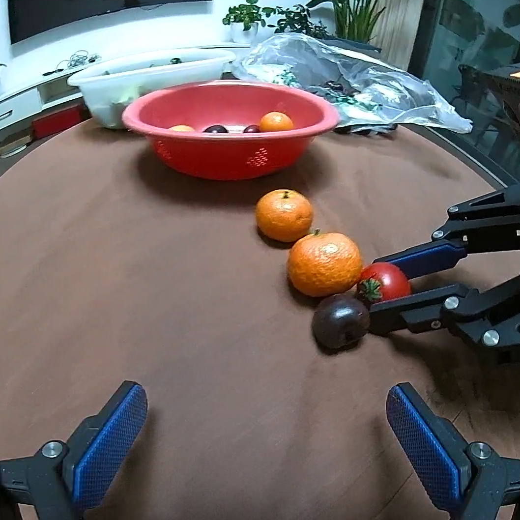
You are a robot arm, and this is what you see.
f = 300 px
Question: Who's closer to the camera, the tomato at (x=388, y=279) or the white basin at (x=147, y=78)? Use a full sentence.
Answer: Weighing the tomato at (x=388, y=279) against the white basin at (x=147, y=78) for camera distance, the nearer is the tomato.

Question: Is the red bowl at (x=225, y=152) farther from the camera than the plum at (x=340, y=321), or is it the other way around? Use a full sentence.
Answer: Of the red bowl at (x=225, y=152) and the plum at (x=340, y=321), the one farther from the camera is the red bowl.

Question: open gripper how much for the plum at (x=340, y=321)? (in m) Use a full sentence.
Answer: The width across the plum at (x=340, y=321) works out to 0.031 m.

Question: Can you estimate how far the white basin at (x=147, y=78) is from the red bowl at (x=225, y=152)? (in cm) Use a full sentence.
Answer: In the real scene, the red bowl at (x=225, y=152) and the white basin at (x=147, y=78) are separated by 17.2 cm, point to point.

